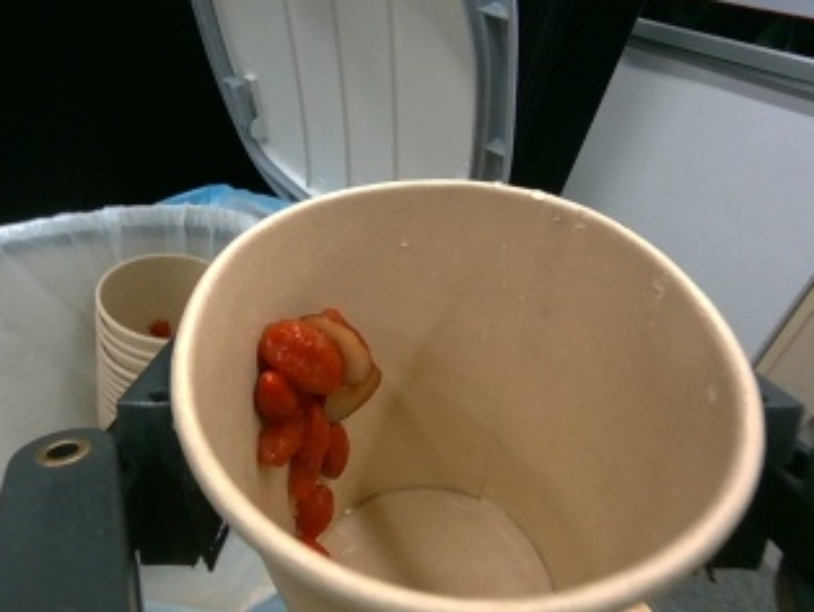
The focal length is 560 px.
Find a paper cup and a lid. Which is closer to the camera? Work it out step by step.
Paper cup: at (545, 488), depth ≈ 12.7 cm
Lid: at (364, 73), depth ≈ 22.9 cm
Compare the depths: 12.7 < 22.9
Closer to the camera: paper cup
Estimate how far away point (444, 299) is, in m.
0.121
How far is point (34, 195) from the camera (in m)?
0.765
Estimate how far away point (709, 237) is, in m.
1.381
